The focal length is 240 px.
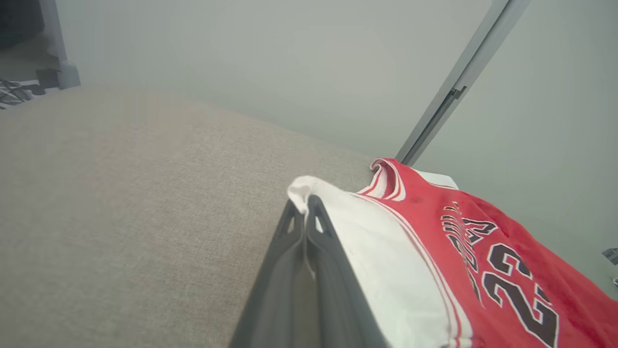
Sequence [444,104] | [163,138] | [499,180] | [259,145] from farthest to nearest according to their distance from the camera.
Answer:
[499,180]
[444,104]
[259,145]
[163,138]

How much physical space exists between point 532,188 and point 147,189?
1027 mm

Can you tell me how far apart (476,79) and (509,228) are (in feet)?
1.432

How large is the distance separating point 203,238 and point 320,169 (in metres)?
0.176

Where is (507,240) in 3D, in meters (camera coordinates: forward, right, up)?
(0.308, 0.267, -0.072)

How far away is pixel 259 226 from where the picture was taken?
21.3cm

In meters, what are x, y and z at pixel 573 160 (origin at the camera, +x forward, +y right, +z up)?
(0.672, 0.800, 0.079)

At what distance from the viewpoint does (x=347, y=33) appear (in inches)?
20.95

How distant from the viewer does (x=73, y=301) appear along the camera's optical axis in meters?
0.134

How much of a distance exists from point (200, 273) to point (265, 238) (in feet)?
0.190

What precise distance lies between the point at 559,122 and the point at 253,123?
81.6cm

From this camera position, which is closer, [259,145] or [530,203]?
[259,145]

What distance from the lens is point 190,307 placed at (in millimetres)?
152

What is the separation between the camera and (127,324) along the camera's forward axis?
136mm

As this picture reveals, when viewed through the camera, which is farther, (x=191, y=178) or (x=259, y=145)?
(x=259, y=145)

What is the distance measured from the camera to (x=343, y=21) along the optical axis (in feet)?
1.704

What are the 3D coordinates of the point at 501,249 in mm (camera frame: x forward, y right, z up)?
(292, 245, -79)

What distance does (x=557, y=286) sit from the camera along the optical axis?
268 mm

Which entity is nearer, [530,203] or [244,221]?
[244,221]

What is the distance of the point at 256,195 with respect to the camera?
24.3 cm

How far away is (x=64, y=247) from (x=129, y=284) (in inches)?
2.17

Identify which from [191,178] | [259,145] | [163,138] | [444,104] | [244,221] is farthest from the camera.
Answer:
[444,104]

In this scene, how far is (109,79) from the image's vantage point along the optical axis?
2.026 feet
